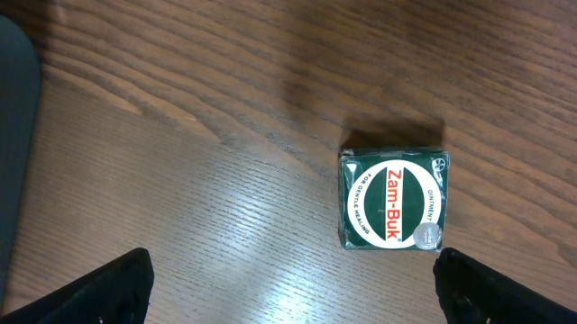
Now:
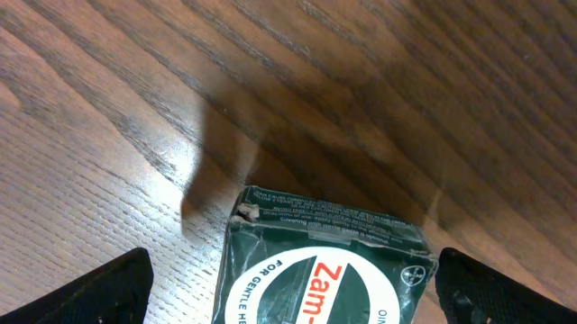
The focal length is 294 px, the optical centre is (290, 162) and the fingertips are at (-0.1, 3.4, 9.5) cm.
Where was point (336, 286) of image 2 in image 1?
[401, 182]
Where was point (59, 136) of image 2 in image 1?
[239, 151]
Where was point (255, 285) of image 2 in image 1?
[360, 191]
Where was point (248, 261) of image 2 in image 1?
[354, 177]
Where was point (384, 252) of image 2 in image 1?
[419, 156]
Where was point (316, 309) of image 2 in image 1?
[394, 198]
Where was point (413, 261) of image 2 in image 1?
[436, 156]
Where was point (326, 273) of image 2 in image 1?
[394, 175]
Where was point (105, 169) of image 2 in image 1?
[265, 162]
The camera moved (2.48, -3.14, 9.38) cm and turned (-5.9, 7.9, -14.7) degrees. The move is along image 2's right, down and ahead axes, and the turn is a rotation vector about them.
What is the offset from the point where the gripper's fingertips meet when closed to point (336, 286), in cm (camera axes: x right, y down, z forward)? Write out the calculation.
Same point in image 1: (401, 182)
Lens distortion: small
Without the rotation = (401, 182) rotated by (5.9, -7.9, 14.7) degrees = (352, 173)
Parallax in y = 173 - 286 = -113 px
Pixels from centre = 173 - 162 = 11 px
Depth = (focal length × move down - pixels from centre × move ahead) / parallax = (294 × (-3.14) - 11 × 9.38) / (-113) = (-923.16 - 103.18) / (-113) = -1026.34 / (-113) = 9.1 cm
Right of the camera = (x - centre x) × depth / focal length = (336 - 290) × 9.1 / 294 = 1.4 cm
Down from the camera = (y - centre y) × depth / focal length = (286 - 162) × 9.1 / 294 = 3.8 cm
From the fingertips = (right, down, depth) - fingertips = (1.4, 3.8, 9.1) - (-0.1, 3.4, 9.5) = (1.5, 0.4, -0.4) cm
Between the fingers? yes
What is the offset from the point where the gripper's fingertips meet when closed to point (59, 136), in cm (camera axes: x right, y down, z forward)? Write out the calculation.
Same point in image 1: (239, 151)
Lens distortion: small
Without the rotation = (239, 151) rotated by (5.9, -7.9, 14.7) degrees = (204, 101)
Parallax in x = 204 - 59 = 145 px
Pixels from centre = 204 - 290 = -86 px
Depth = (focal length × move right - pixels from centre × move ahead) / parallax = (294 × 2.48 - (-86) × 9.38) / 145 = (729.12 - (-806.68)) / 145 = 1535.8 / 145 = 10.6 cm
Right of the camera ≈ -8.5 cm
Down from the camera ≈ -1.0 cm
From the fingertips = (right, down, depth) - fingertips = (-8.5, -1.0, 10.6) - (-0.1, 3.4, 9.5) = (-8.4, -4.4, 1.1) cm
Between the fingers? no
